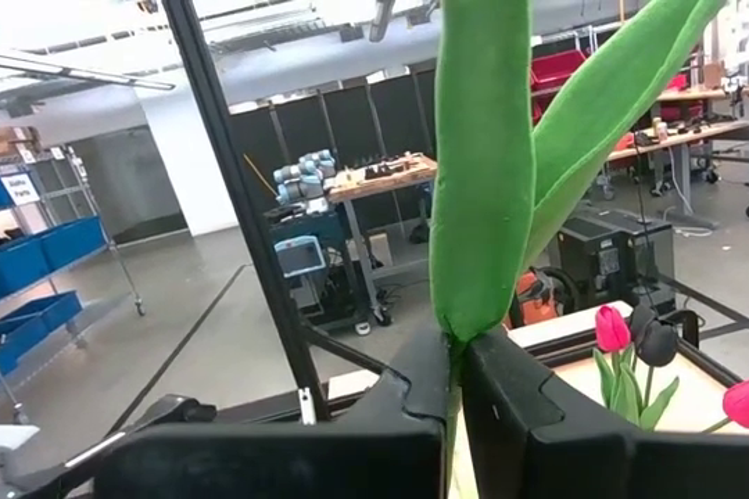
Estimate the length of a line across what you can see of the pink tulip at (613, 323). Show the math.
Physical size ≈ 4.3 cm
Opposite edges: (613, 308), (613, 351)
Size in the image = 351 - 308 = 43 px
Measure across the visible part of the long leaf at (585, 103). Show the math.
Physical size ≈ 2.0 cm
Opposite edges: (563, 86), (624, 132)
Size in the image = sqrt((624 - 563)^2 + (132 - 86)^2) = 76 px
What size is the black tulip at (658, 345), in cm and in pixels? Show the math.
Physical size ≈ 4.2 cm
Opposite edges: (648, 365), (669, 326)
Size in the image = sqrt((669 - 648)^2 + (365 - 326)^2) = 44 px
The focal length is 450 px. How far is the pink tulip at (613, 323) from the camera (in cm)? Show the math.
Depth = focal length * physical size / size in the image = 450 * 4.3 / 43 = 45.0 cm
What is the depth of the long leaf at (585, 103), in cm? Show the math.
Depth = focal length * physical size / size in the image = 450 * 2.0 / 76 = 11.8 cm
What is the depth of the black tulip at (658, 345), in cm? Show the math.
Depth = focal length * physical size / size in the image = 450 * 4.2 / 44 = 43.0 cm
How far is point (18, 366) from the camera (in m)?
3.357
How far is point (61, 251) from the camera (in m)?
3.587
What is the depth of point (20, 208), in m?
3.581
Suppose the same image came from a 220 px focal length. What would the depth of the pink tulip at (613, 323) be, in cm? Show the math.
Depth = focal length * physical size / size in the image = 220 * 4.3 / 43 = 22.0 cm
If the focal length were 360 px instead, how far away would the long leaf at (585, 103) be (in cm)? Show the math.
Depth = focal length * physical size / size in the image = 360 * 2.0 / 76 = 9.5 cm
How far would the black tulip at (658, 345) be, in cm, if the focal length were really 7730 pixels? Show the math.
Depth = focal length * physical size / size in the image = 7730 * 4.2 / 44 = 737.9 cm
